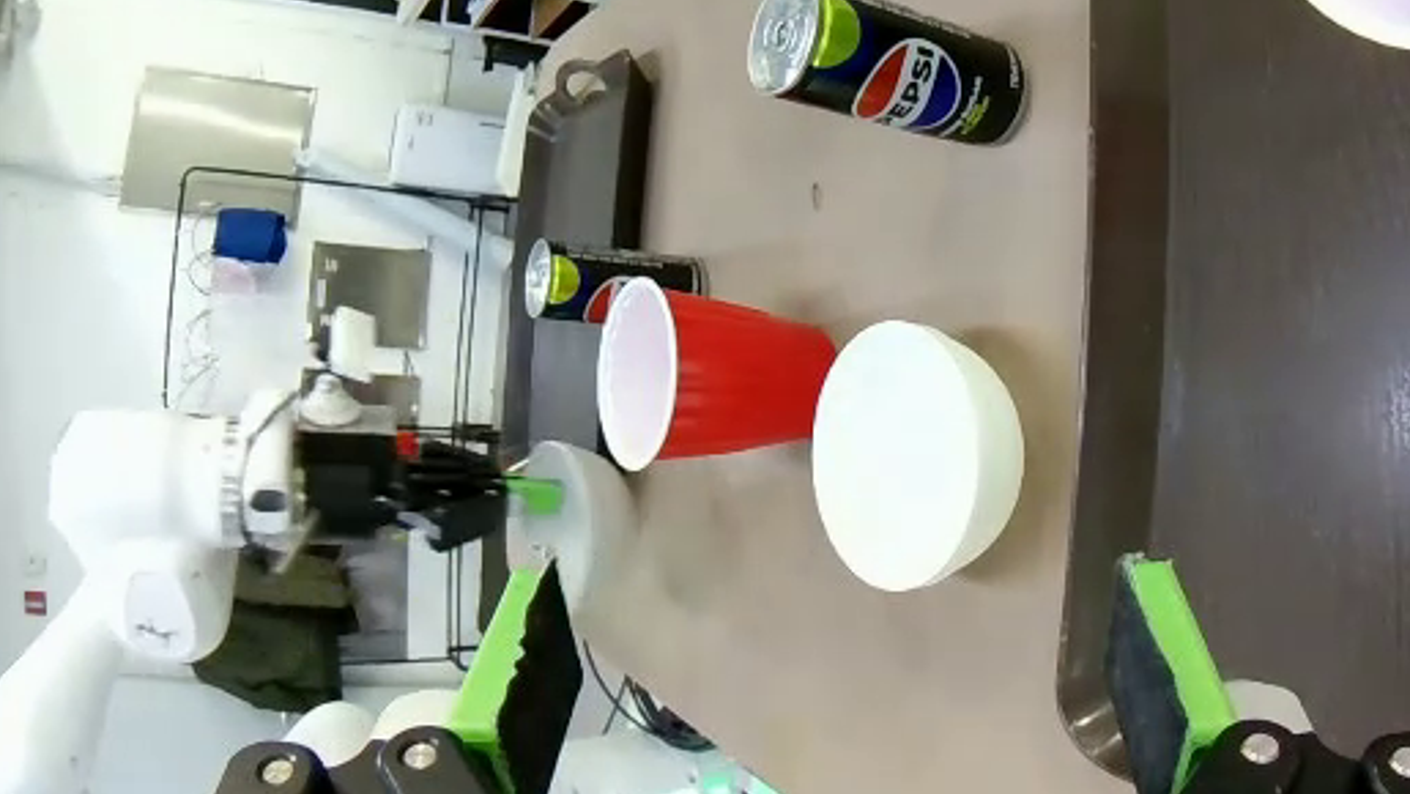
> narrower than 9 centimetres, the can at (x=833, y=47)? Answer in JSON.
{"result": true}
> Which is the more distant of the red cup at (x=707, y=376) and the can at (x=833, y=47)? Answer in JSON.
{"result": "red cup"}
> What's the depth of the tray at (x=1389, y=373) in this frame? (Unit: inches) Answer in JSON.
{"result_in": 10.7}
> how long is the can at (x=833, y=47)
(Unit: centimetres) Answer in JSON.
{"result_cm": 12.1}
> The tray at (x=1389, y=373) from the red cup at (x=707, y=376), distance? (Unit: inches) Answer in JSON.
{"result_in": 11.9}
